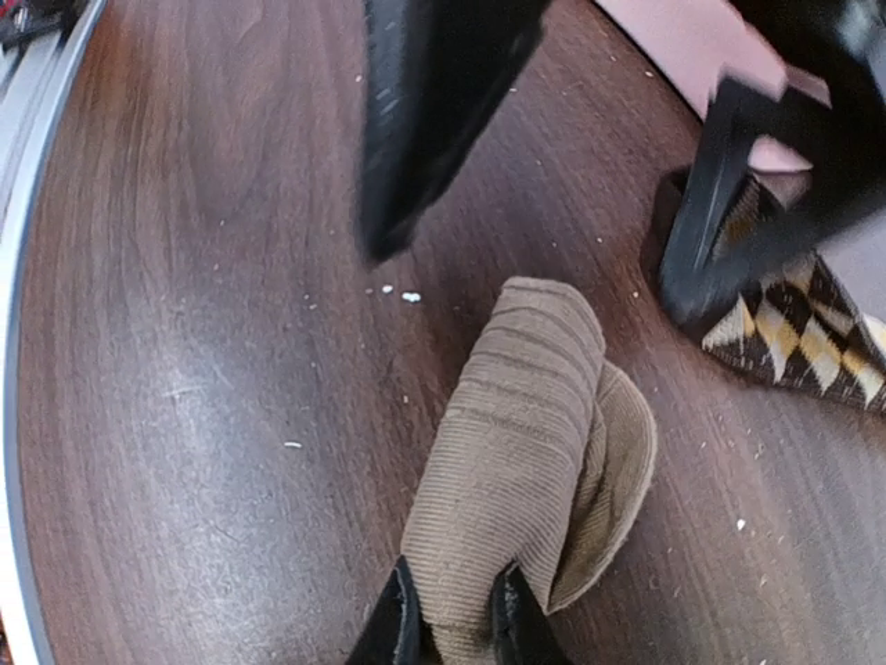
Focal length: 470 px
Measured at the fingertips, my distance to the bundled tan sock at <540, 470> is 0.031 metres.
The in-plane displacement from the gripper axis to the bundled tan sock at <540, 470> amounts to 0.017 metres to the right and 0.023 metres up.
